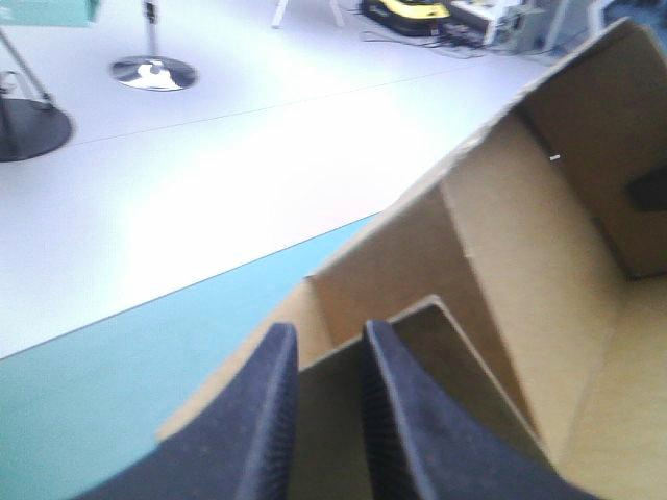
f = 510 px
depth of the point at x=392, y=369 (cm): 9.3
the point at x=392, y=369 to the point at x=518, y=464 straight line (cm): 3.0
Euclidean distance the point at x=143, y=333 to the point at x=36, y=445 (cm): 12.7
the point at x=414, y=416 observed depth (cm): 7.9
